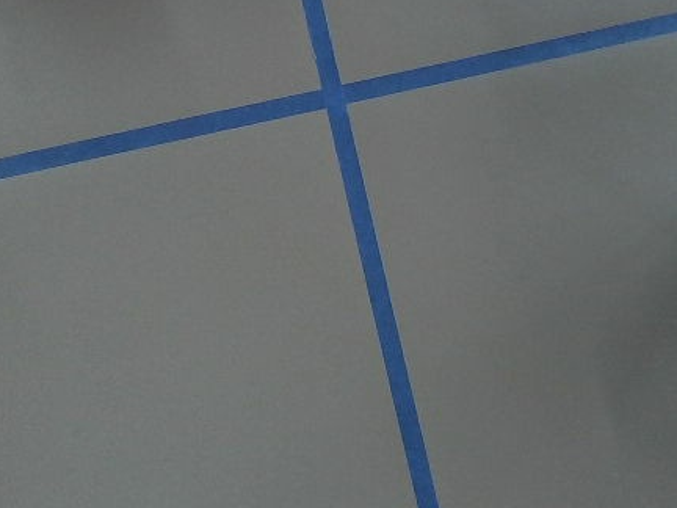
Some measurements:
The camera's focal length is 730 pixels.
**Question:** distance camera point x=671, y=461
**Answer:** 36.0 cm

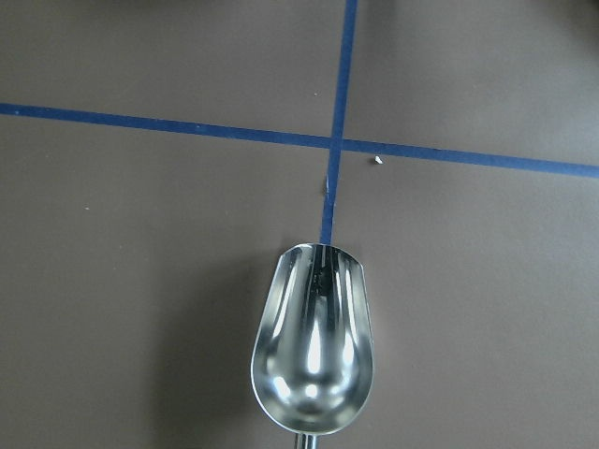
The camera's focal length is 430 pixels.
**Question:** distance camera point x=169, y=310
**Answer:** 38.3 cm

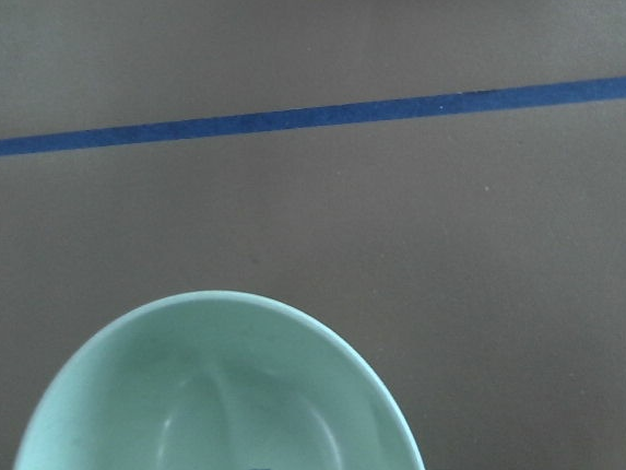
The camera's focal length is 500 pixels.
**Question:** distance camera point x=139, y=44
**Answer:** 26.4 cm

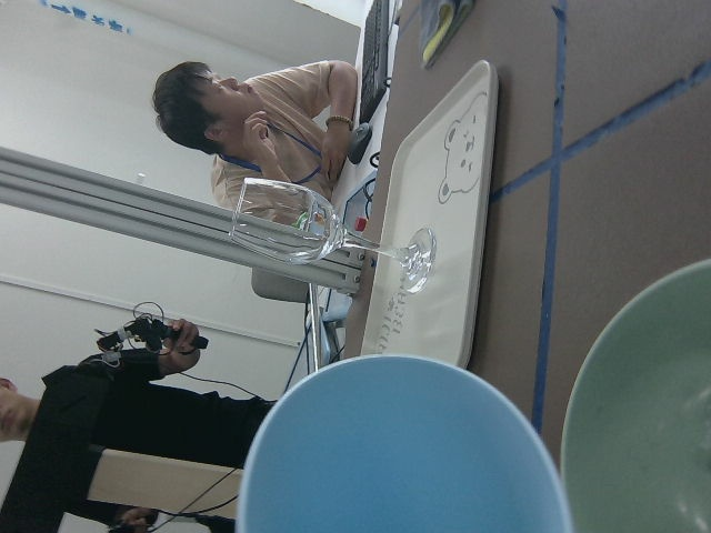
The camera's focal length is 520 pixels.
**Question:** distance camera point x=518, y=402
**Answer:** 35.3 cm

